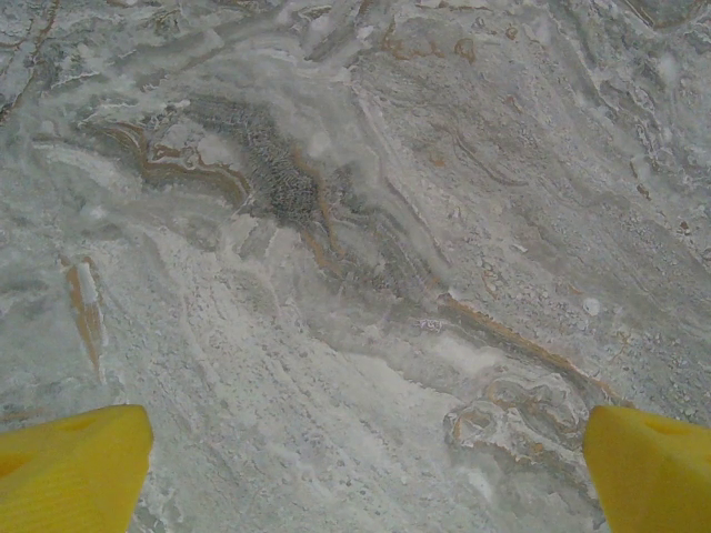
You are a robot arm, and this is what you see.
Pixel (437, 393) lies at roughly 22 cm from the camera.
Pixel (51, 499) and pixel (448, 201) sit about 21 cm from each other.
In camera coordinates, pixel (448, 201) has a depth of 24 cm.
The photo places pixel (51, 499) at a depth of 7 cm.
The distance from the camera to pixel (37, 130) is 21 cm.
Looking at pixel (688, 475) and pixel (524, 279), the one further back is pixel (524, 279).
The camera is separated from pixel (248, 64) by 23 cm.
